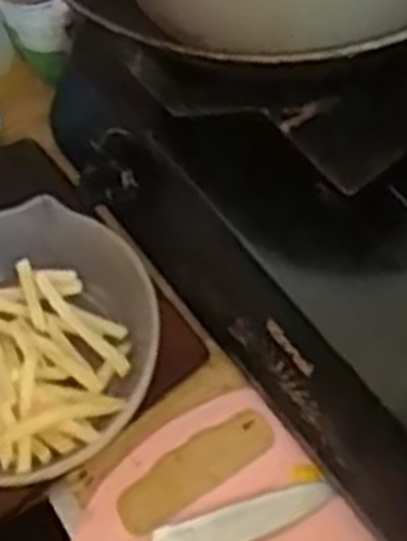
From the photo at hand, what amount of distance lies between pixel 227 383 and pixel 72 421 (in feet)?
0.346

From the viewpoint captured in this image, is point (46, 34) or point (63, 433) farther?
point (46, 34)

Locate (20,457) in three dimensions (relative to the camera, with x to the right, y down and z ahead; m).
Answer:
(-0.108, 0.110, 0.618)

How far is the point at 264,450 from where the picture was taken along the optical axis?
639mm

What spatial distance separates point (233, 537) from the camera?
0.613 meters

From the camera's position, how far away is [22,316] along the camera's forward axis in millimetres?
671

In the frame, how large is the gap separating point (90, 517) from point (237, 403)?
112 mm

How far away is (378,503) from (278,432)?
9.0 centimetres

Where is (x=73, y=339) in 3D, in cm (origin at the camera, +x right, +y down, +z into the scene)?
(-8.4, 4.3, 66.5)

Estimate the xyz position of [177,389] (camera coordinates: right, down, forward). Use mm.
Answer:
(-16, 76, 660)

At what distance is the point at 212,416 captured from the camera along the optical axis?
65.2 centimetres

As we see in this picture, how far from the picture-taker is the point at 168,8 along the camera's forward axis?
59.6cm

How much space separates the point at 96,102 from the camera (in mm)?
724

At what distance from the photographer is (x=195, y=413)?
654mm

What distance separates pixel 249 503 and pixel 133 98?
0.960 feet

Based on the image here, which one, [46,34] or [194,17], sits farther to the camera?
[46,34]

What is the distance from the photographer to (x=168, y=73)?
573 millimetres

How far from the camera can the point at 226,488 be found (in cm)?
63.0

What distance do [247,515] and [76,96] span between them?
1.046ft

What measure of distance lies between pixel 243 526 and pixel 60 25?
0.366 meters
